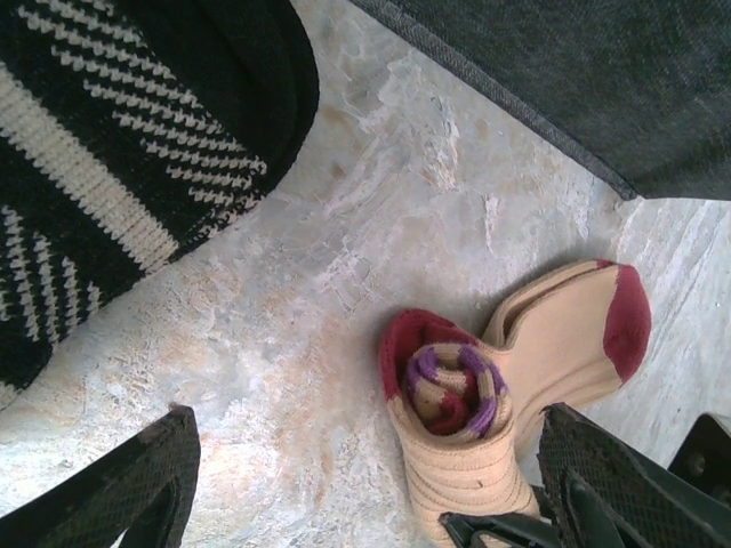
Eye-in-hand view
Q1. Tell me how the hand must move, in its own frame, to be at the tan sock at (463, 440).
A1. right: 30 mm, then down: 40 mm, then forward: 34 mm

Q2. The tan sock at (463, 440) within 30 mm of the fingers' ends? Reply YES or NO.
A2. NO

